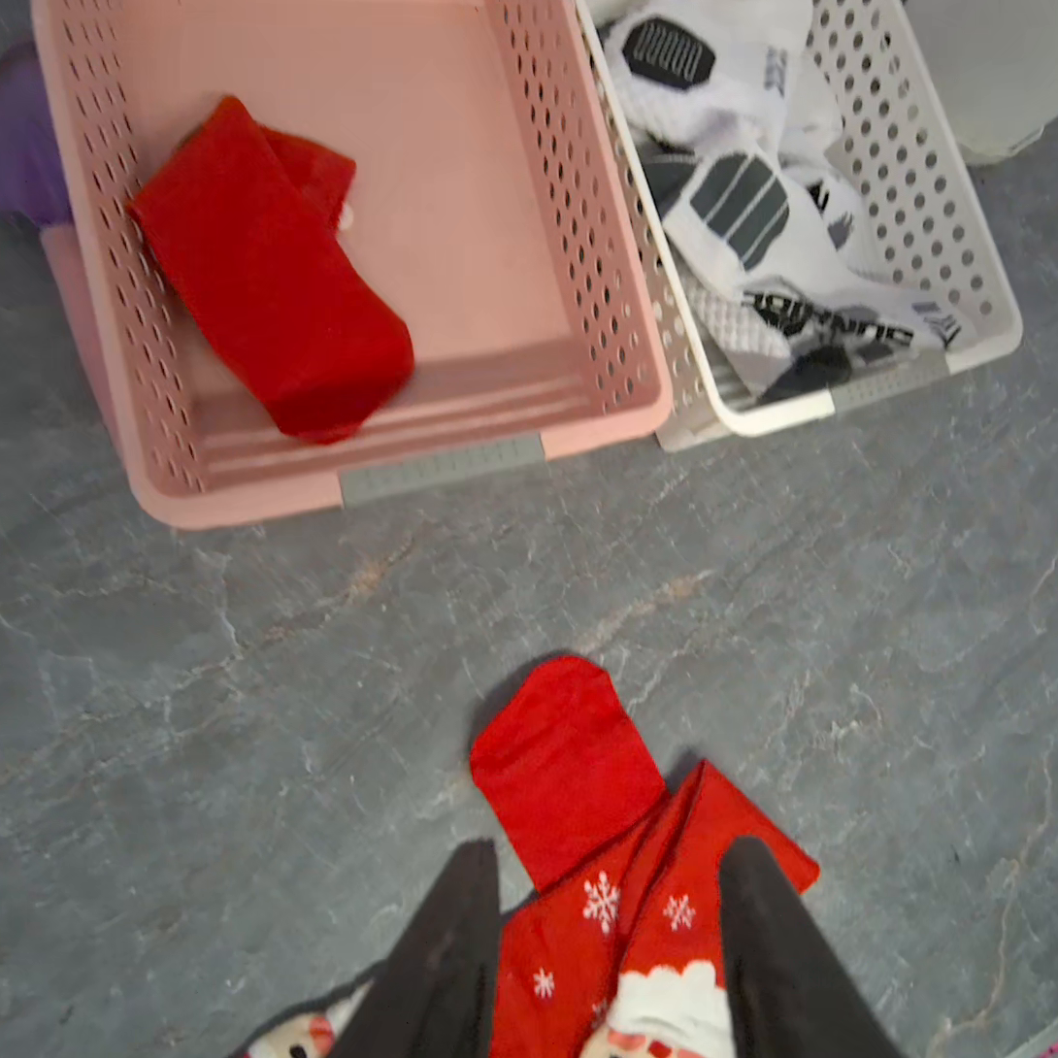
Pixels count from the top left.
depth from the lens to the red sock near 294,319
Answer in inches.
12.1 in from the camera.
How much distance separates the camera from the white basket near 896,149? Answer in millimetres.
About 403 mm from the camera.
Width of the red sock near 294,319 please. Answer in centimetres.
It measures about 7.4 cm.
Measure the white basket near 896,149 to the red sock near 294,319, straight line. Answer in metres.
About 0.362 m apart.
